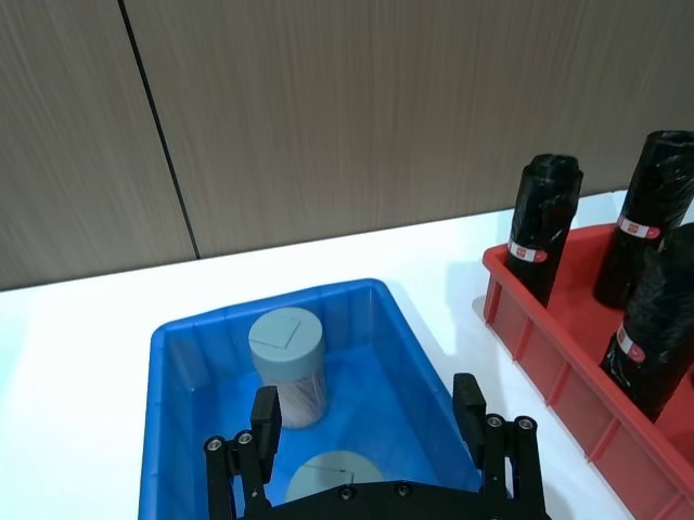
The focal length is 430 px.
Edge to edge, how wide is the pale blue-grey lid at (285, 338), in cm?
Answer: 5 cm.
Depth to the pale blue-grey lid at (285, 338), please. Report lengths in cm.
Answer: 28 cm.
